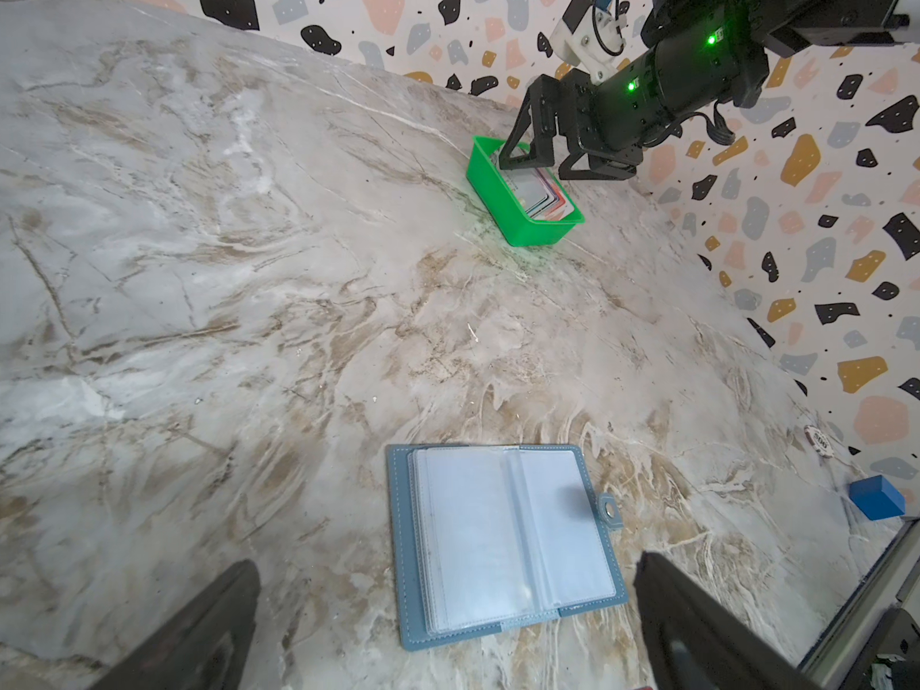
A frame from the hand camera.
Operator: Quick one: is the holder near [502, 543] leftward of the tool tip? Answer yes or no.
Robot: no
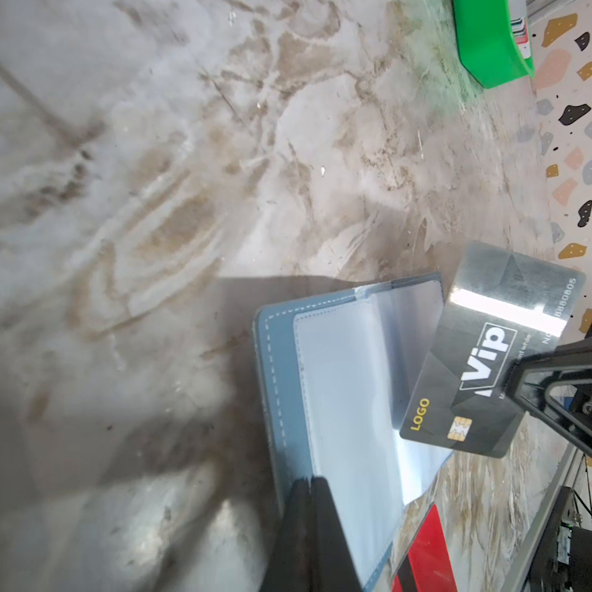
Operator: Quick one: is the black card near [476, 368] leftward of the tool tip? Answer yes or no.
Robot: no
